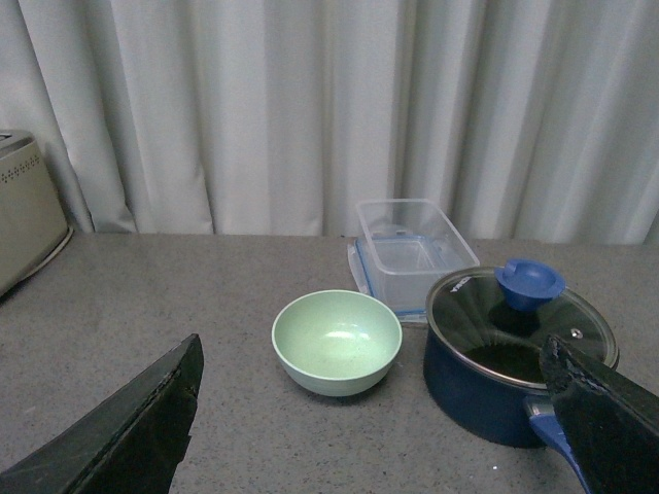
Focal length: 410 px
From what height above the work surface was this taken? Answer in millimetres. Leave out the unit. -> 341
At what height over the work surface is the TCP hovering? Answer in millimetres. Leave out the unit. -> 271
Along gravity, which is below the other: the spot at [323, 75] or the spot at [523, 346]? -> spot at [523, 346]
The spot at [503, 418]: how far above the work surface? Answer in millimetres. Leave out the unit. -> 40
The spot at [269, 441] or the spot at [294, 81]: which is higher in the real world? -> spot at [294, 81]
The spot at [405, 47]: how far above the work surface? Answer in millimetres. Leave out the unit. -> 300
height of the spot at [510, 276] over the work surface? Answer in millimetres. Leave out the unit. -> 134
